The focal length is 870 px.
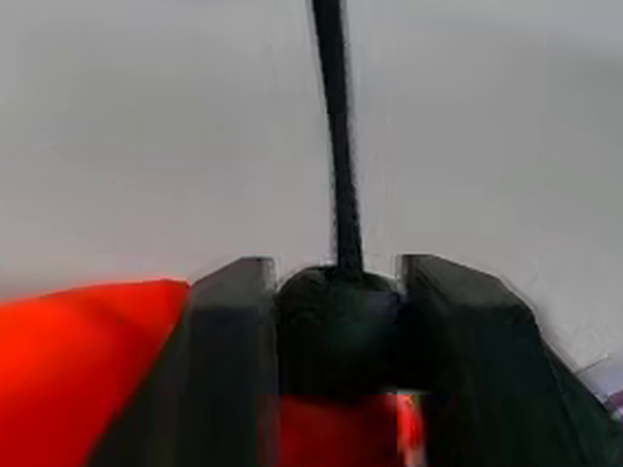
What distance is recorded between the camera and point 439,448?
7.9 centimetres

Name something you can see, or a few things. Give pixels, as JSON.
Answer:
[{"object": "dark cord lock", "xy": [338, 332]}]

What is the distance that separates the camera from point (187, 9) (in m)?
0.193

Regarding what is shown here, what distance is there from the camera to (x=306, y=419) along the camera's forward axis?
0.092m

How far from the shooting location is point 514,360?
0.077 metres

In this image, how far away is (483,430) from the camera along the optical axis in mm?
69

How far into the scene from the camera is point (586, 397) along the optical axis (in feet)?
0.245

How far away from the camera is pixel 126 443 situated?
6.9cm
